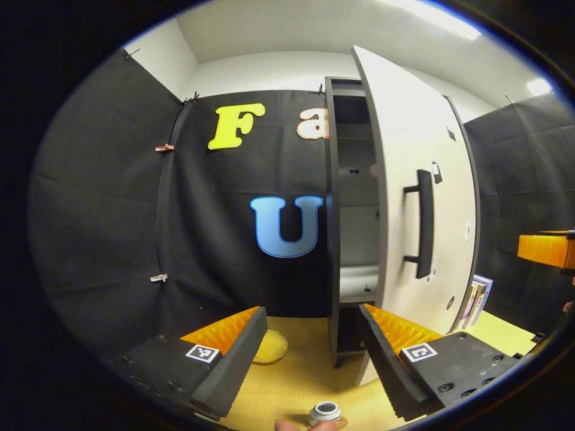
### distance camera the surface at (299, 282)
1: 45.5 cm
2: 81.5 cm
2

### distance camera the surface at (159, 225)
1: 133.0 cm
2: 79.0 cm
2

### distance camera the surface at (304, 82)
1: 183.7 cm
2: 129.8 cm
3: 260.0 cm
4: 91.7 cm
4

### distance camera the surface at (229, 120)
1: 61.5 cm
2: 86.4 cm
2

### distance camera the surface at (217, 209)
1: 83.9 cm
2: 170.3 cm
1

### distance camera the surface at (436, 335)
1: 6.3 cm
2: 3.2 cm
1

